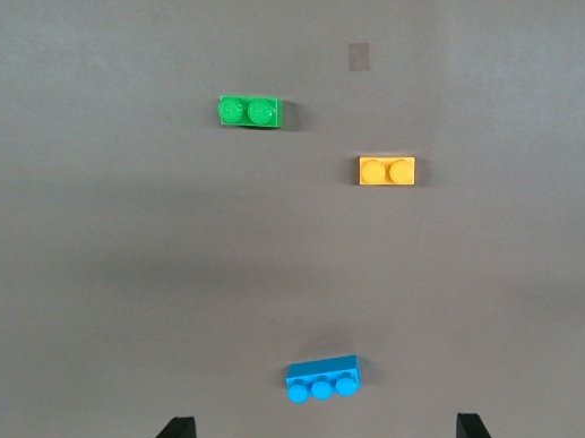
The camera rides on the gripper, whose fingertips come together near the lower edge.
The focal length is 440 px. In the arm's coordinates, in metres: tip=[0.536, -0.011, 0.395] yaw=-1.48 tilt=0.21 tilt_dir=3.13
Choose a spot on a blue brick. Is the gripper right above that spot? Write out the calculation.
Blue brick: at (321, 378)
Going straight down, the gripper lands at: (354, 212)
Error right in the picture ~ -0.048 m
Error up in the picture ~ -0.214 m
Picture right, in the arm's axes = (cos(yaw), sin(yaw)) = (cos(-1.48), sin(-1.48)) = (0.091, -0.996)
Picture up, in the arm's axes = (-sin(yaw), cos(yaw)) = (0.996, 0.091)
Move = error right * picture right + error up * picture up = -0.048 * (0.091, -0.996) + (-0.214) * (0.996, 0.091) = (-0.218, 0.028) m
New position = tip + move = (0.536, -0.011) + (-0.218, 0.028) = (0.318, 0.017) m
Length of the move = sqrt((-0.218)**2 + 0.028**2) = 0.220 m
Lined up (within 0.02 m)? 0.220 >= 0.02, so no
